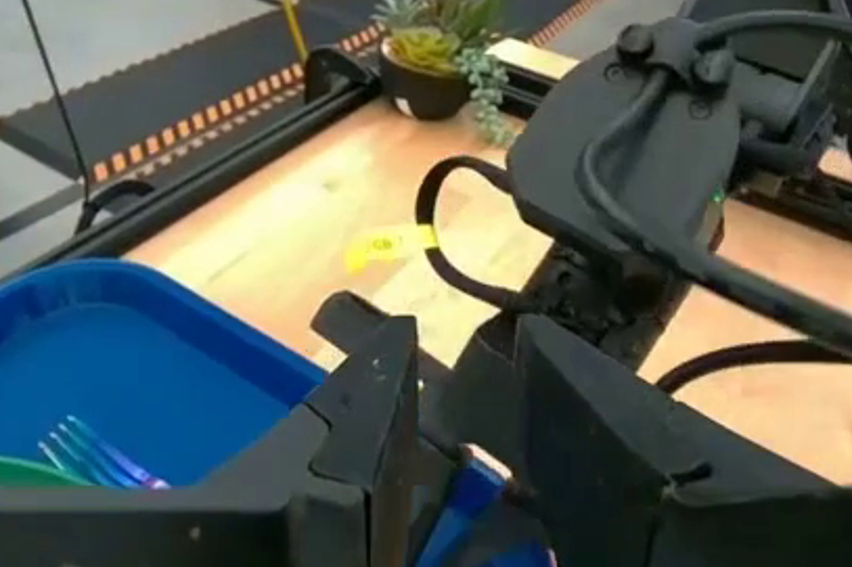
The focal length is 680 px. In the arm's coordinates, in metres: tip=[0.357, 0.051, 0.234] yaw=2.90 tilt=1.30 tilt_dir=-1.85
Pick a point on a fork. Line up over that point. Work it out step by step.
Fork: at (82, 455)
Going straight down, the gripper lands: below the picture
Gap right in the picture ≈ -0.152 m
Gap up in the picture ≈ 0.138 m
Picture right, in the arm's axes = (cos(yaw), sin(yaw)) = (cos(2.90), sin(2.90)) = (-0.971, 0.239)
Picture up, in the arm's axes = (-sin(yaw), cos(yaw)) = (-0.239, -0.971)
Move = gap right × picture right + gap up × picture up = -0.152 × (-0.971, 0.239) + 0.138 × (-0.239, -0.971) = (0.115, -0.170) m
Target = tip + move = (0.357, 0.051) + (0.115, -0.170) = (0.472, -0.119) m
Length of the move = √(0.115² + (-0.170)²) = 0.205 m
Already lined up (within 0.02 m)? 0.205 ≥ 0.02, so no
